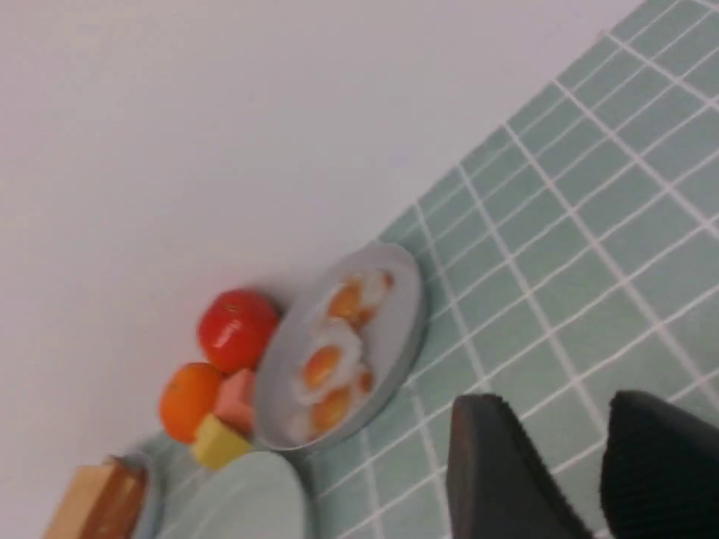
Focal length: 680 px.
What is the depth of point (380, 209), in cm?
61.0
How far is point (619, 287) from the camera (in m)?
0.37
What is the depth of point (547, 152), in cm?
49.1
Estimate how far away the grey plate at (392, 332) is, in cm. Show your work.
Actual size ≈ 18.5 cm
Edges: (264, 445), (414, 261)
Size in the image = √((414 − 264)² + (445 − 261)²) = 237 px
Distance from the camera = focal length × actual size ÷ size in the image = 680 × 18.5 ÷ 237 = 53.1 cm
